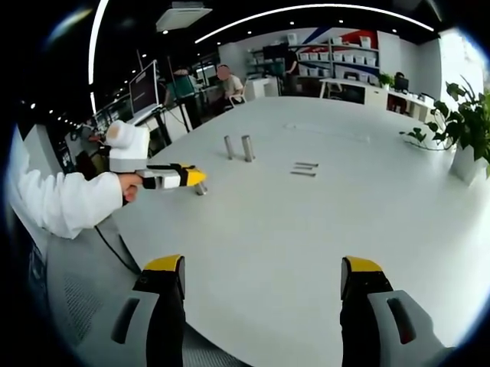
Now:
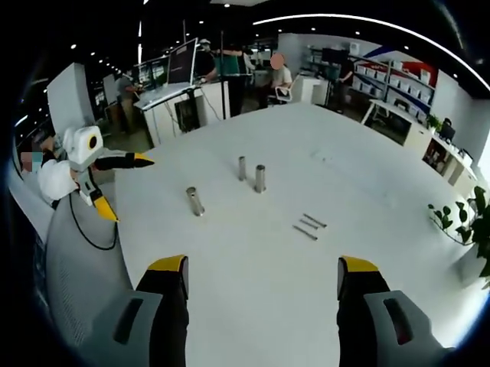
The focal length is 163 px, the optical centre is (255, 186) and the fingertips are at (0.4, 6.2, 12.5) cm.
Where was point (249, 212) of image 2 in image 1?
[248, 176]
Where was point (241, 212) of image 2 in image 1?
[241, 178]
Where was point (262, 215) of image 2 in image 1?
[260, 174]
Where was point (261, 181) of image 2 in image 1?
[249, 149]
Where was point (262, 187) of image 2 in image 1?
[251, 156]
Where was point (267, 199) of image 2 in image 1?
[259, 164]
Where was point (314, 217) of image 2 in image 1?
[305, 162]
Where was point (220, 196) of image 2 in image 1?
[217, 176]
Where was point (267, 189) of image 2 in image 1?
[256, 158]
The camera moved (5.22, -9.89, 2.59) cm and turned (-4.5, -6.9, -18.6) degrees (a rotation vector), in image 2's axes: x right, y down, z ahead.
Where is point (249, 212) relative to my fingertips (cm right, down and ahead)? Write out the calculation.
Same point in image 1: (248, 176)
Lens distortion: small
Corrected for the turn = (248, 176) rotated by (4.5, 6.9, 18.6) degrees = (273, 165)
Parallax in y = 165 - 212 = -47 px
Pixels from centre = 165 - 186 = -21 px
Depth = (focal length · move down - pixels from centre · move ahead) / parallax = (163 · (-9.89) - (-21) · 2.59) / (-47) = (-1612.07 - (-54.39)) / (-47) = -1557.68 / (-47) = 33.1 cm
Right of the camera = (x - centre x) · depth / focal length = (249 - 255) · 33.1 / 163 = -1.2 cm
Down from the camera = (y - centre y) · depth / focal length = (212 - 186) · 33.1 / 163 = 5.3 cm
Offset = (right, down, depth) - fingertips = (-1.2, 5.3, 33.1) - (0.4, 6.2, 12.5) = (-1.6, -0.9, 20.6) cm
If I closed now, would that point be between the fingertips? no
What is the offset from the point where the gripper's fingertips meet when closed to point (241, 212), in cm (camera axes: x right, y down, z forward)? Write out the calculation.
Same point in image 1: (241, 178)
Lens distortion: small
Corrected for the turn = (241, 178) rotated by (4.5, 6.9, 18.6) degrees = (266, 164)
Parallax in y = 164 - 212 = -48 px
Pixels from centre = 164 - 186 = -22 px
Depth = (focal length · move down - pixels from centre · move ahead) / parallax = (163 · (-9.89) - (-22) · 2.59) / (-48) = (-1612.07 - (-56.98)) / (-48) = -1555.09 / (-48) = 32.4 cm
Right of the camera = (x - centre x) · depth / focal length = (241 - 255) · 32.4 / 163 = -2.8 cm
Down from the camera = (y - centre y) · depth / focal length = (212 - 186) · 32.4 / 163 = 5.2 cm
Offset = (right, down, depth) - fingertips = (-2.8, 5.2, 32.4) - (0.4, 6.2, 12.5) = (-3.2, -1.0, 19.9) cm
If I closed now, would that point be between the fingertips? no
